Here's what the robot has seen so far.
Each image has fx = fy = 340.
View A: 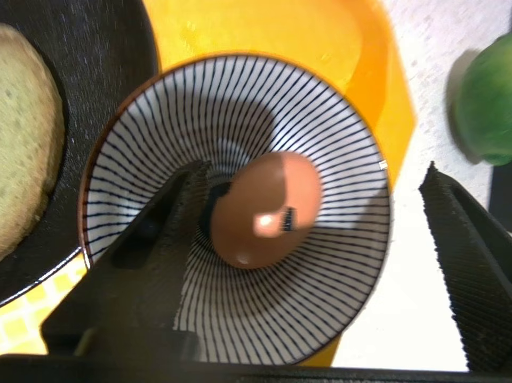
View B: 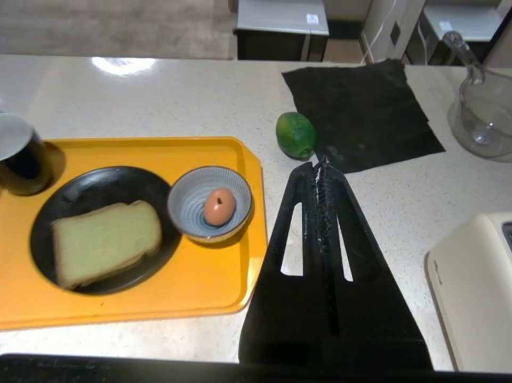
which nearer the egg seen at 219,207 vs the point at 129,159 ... The egg seen at 219,207
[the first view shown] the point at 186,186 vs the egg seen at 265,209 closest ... The point at 186,186
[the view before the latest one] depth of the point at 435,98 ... 23 cm
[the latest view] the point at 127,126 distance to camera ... 63 cm
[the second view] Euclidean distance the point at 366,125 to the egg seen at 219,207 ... 34 cm
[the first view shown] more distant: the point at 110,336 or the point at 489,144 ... The point at 489,144
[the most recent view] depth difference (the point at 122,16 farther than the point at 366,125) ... 147 cm
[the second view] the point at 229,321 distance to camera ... 45 cm
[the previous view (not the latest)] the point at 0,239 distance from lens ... 12 cm
